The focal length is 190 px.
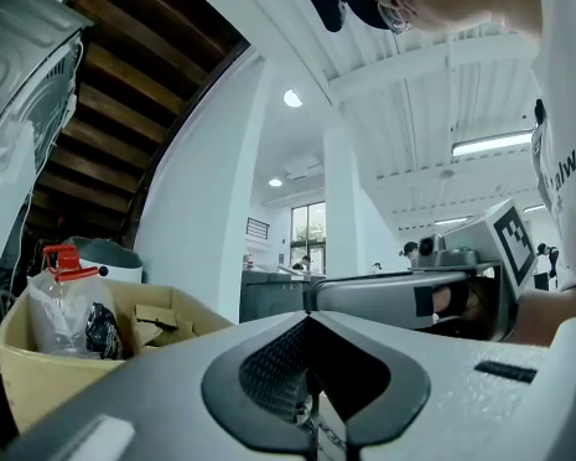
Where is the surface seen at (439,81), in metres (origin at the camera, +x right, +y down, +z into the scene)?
(1.374, -1.413, 1.111)

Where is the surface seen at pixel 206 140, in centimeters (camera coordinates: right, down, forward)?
(-55.8, -59.3, 114.6)

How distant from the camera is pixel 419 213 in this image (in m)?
3.808

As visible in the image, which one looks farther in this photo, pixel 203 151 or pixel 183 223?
pixel 203 151

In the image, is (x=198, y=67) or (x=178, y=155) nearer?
(x=198, y=67)

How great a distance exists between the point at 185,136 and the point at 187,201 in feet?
3.391

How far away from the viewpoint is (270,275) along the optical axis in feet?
3.205

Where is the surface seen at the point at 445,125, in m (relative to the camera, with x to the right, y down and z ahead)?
(1.841, -1.257, 1.577)

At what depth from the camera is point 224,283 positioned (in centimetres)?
66.1

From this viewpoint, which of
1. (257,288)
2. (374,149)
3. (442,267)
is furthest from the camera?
(374,149)

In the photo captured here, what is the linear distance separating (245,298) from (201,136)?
115.6 cm

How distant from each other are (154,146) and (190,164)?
556 mm

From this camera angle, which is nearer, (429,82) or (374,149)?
(429,82)

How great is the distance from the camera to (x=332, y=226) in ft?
4.610

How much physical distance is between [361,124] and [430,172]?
153.8cm

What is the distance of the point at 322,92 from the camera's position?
1.252 meters

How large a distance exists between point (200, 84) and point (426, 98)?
2084mm

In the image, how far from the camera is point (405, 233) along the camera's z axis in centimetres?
434.7

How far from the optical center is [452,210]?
11.070 feet

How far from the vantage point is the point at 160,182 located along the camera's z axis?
5.646 ft

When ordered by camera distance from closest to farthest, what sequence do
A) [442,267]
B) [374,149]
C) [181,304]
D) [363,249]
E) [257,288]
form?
1. [442,267]
2. [181,304]
3. [257,288]
4. [363,249]
5. [374,149]

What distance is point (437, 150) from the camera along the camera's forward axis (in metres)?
1.991

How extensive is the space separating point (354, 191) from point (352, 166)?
0.783 ft
